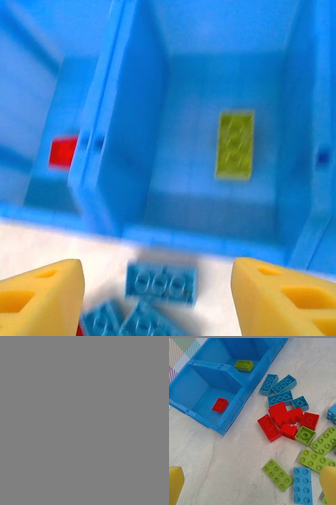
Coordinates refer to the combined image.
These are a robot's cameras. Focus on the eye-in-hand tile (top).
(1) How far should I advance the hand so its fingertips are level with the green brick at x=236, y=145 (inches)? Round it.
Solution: 7 inches
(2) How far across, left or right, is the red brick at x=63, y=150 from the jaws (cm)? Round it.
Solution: 10 centimetres left
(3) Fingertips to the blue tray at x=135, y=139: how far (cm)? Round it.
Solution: 16 centimetres
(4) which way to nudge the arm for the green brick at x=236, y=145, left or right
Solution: Right
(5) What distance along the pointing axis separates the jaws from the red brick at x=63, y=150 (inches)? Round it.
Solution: 8 inches
